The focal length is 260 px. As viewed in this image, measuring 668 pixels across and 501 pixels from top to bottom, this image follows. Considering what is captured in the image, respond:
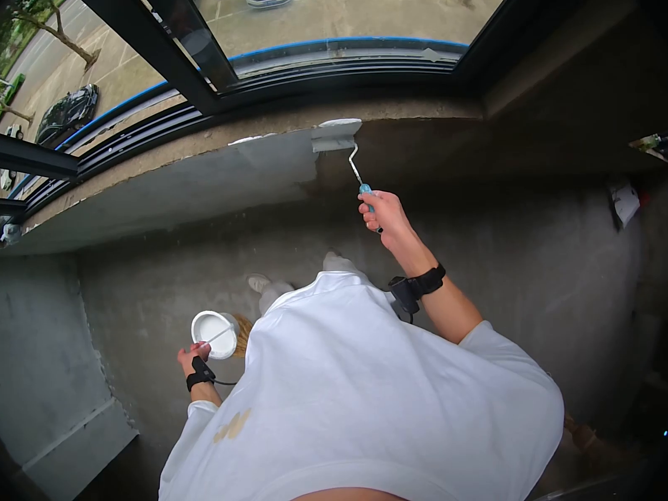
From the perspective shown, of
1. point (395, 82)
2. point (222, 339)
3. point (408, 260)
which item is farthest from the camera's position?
point (222, 339)

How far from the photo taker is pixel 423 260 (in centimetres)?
42.3

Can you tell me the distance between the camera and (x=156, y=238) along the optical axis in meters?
1.665

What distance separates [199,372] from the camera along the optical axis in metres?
0.507

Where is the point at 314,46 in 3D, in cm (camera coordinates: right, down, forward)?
(-4.6, -55.6, 53.7)

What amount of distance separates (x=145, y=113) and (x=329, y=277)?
725 mm

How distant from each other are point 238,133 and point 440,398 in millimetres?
628

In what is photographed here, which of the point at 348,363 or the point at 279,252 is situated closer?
the point at 348,363

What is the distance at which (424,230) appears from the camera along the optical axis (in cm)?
185.0

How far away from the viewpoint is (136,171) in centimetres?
52.7

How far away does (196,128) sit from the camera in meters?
0.516

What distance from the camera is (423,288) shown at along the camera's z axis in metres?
0.432

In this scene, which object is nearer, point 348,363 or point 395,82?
point 348,363

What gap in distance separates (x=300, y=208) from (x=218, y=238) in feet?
2.087

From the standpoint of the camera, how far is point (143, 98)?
0.539m

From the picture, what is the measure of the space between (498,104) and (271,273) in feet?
5.068

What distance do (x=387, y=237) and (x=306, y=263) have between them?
4.094ft

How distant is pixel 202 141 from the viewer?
0.533 m

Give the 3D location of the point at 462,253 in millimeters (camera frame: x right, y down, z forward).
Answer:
(989, 30, 1801)

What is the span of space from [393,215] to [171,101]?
66.9 centimetres

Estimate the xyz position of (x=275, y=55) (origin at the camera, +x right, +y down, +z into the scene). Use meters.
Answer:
(-0.160, -0.544, 0.553)

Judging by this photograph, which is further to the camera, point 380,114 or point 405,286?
point 380,114

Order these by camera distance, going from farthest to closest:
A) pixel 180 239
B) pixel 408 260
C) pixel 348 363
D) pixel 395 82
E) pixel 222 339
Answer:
pixel 180 239 → pixel 222 339 → pixel 395 82 → pixel 408 260 → pixel 348 363
